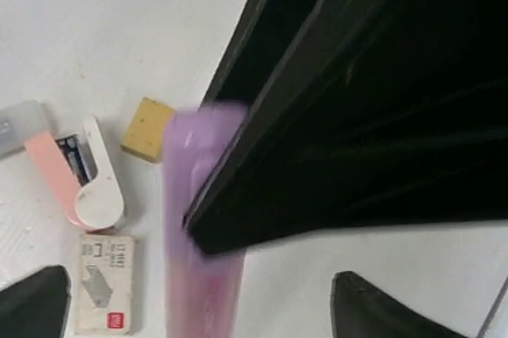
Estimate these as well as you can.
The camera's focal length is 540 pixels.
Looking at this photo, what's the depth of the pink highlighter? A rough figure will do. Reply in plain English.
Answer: The pink highlighter has a depth from the camera of 15 centimeters.
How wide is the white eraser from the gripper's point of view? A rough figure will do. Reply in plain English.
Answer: A gripper closing on the white eraser needs an opening of about 3 centimeters.
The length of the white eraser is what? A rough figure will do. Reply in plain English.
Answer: The span of the white eraser along its longest direction is 5 centimeters.
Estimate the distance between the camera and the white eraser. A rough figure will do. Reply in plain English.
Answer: In this image, the depth of the white eraser is roughly 29 centimeters.
